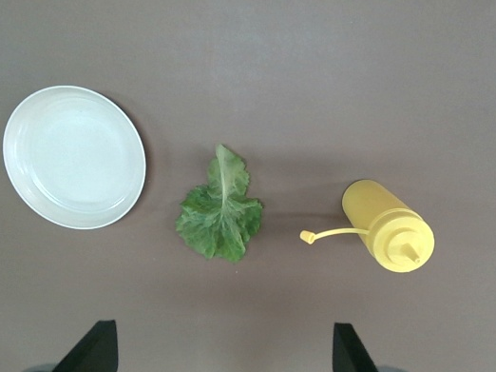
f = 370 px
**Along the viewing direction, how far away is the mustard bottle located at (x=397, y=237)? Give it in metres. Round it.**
0.36

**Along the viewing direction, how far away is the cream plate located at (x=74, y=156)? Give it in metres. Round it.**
0.52

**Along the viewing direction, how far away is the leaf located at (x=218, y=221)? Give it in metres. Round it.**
0.52

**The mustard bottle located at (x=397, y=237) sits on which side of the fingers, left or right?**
right

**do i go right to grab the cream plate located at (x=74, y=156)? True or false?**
false

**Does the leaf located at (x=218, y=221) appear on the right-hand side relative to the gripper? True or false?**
false

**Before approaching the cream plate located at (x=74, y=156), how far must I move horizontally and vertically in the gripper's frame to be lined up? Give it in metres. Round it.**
left: 0.24; up: 0.08

